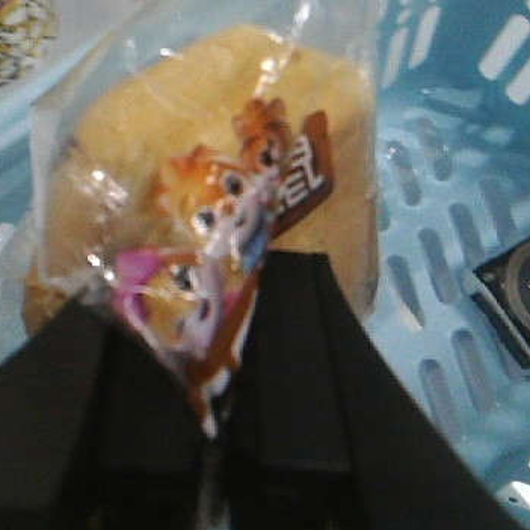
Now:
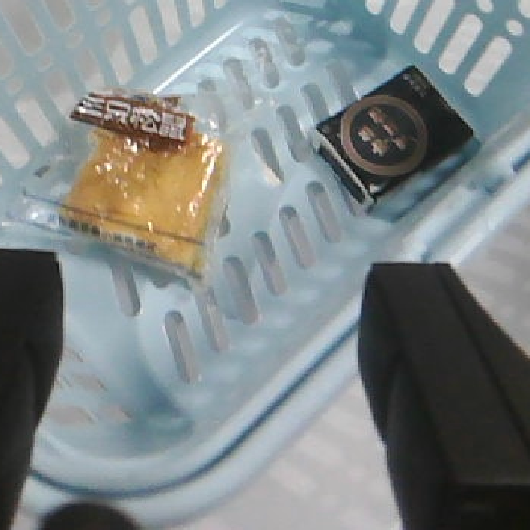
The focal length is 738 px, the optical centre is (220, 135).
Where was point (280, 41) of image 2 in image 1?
[422, 147]
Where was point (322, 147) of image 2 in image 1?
[478, 293]
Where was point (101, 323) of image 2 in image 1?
hidden
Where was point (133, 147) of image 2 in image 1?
hidden
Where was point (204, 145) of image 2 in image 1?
hidden
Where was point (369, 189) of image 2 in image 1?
out of view
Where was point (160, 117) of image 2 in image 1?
hidden
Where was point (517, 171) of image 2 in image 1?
out of view
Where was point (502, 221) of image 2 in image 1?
out of view
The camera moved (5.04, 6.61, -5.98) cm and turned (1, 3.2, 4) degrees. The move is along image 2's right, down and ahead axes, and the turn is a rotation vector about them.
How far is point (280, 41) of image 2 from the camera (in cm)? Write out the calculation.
In image 1: (422, 147)
Lens distortion: small
With the camera's turn undone = (422, 147) rotated by (-1, -3.2, -4) degrees = (379, 147)
Disparity in y = 147 - 41 = 106 px
Pixels from centre = 147 - 135 = 12 px
Depth = (focal length * move down - pixels from centre * move ahead) / disparity = (738 * 6.61 - 12 * (-5.98)) / 106 = (4878.18 - (-71.76)) / 106 = 4949.94 / 106 = 46.7 cm
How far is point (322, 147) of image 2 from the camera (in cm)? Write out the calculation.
In image 1: (478, 293)
Lens distortion: small
With the camera's turn undone = (478, 293) rotated by (-1, -3.2, -4) degrees = (444, 287)
Disparity in y = 287 - 147 = 140 px
Pixels from centre = 287 - 135 = 152 px
Depth = (focal length * move down - pixels from centre * move ahead) / disparity = (738 * 6.61 - 152 * (-5.98)) / 140 = (4878.18 - (-908.96)) / 140 = 5787.14 / 140 = 41.3 cm
